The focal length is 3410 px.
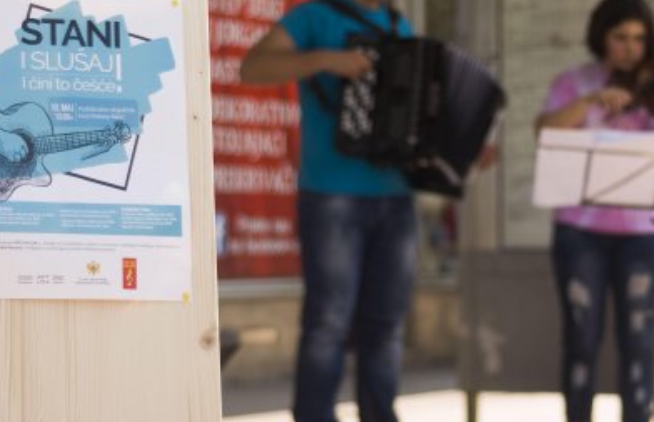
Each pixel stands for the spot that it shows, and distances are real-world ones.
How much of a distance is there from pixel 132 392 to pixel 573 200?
457 cm

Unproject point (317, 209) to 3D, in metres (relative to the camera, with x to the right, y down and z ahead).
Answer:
(-0.03, -0.01, 12.44)

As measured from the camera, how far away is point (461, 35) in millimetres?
14790

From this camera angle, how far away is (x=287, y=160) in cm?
1967

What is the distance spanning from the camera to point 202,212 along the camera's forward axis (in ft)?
23.5

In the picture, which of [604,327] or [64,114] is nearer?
[64,114]

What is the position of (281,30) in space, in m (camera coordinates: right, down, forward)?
(-0.17, -0.66, 12.52)

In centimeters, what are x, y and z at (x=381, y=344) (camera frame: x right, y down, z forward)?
(20, 50, 1280)

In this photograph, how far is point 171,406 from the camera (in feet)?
23.3

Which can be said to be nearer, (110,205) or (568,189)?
(110,205)

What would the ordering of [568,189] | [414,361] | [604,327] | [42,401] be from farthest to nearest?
1. [414,361]
2. [604,327]
3. [568,189]
4. [42,401]

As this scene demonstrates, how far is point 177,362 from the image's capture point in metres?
7.10

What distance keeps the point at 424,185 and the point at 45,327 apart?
18.7 feet

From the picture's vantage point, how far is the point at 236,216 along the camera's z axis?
62.4 ft

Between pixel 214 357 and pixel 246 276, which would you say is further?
pixel 246 276

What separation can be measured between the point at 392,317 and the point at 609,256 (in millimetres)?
847

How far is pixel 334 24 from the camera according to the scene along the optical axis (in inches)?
496

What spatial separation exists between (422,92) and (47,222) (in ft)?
18.0

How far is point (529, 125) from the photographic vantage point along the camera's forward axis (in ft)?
48.0

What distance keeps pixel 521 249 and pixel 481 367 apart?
21.2 inches

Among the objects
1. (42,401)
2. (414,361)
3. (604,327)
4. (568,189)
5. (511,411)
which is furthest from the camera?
(414,361)

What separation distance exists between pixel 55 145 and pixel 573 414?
20.3 ft

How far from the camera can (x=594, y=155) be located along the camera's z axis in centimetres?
1132
